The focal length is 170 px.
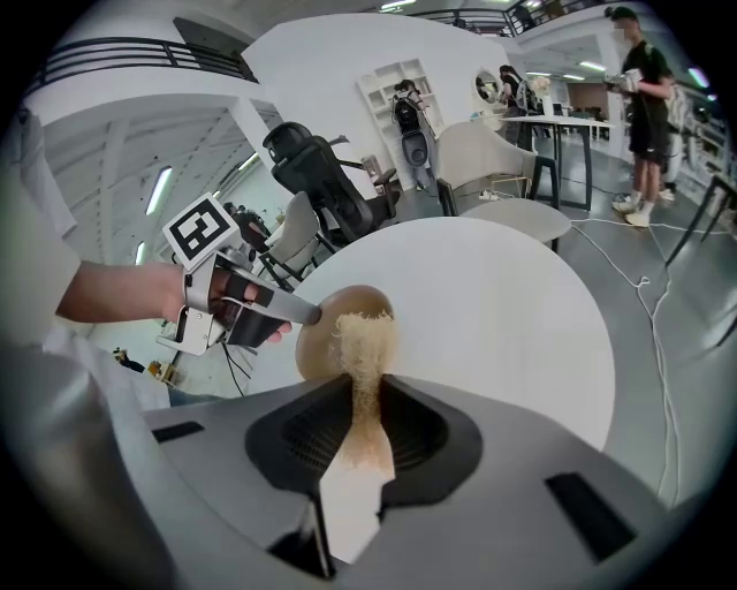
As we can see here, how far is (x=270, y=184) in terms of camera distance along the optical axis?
12.592 ft

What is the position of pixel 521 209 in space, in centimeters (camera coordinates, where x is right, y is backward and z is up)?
(62.3, -54.3, 33.8)

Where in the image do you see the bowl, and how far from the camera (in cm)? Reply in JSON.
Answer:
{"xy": [323, 340], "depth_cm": 19.6}

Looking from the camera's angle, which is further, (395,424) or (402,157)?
(402,157)

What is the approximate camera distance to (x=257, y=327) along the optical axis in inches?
7.33

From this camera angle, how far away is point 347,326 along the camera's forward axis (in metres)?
0.110

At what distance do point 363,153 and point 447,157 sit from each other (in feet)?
7.995

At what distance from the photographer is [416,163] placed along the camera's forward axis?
1925mm

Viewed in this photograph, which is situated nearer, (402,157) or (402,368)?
(402,368)

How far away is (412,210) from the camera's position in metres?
1.919

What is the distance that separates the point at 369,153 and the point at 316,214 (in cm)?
214.2

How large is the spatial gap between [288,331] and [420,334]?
162 mm

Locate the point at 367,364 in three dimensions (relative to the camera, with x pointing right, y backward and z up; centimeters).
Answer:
(-0.1, -9.9, -4.4)

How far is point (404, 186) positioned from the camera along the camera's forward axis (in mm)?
2484

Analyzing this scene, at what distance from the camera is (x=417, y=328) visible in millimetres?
197

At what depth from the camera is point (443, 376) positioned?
0.150 m

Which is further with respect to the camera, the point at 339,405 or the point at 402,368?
the point at 402,368

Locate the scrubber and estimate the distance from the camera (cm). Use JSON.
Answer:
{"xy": [362, 340], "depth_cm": 10.3}

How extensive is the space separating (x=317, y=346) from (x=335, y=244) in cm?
111.7
